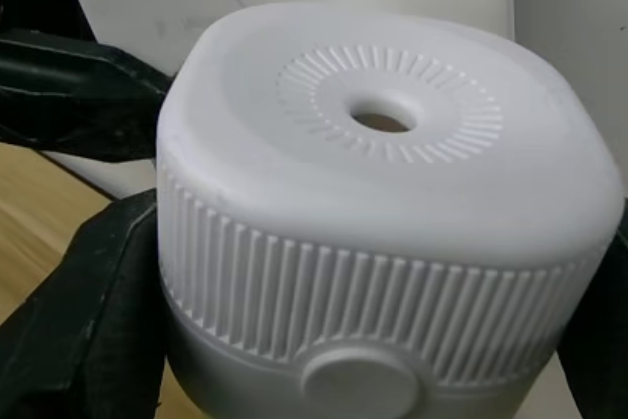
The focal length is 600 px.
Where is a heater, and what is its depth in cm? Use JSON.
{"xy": [386, 232], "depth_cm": 5.9}
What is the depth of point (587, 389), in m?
0.079
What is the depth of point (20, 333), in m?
0.061
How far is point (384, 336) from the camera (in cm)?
6.3
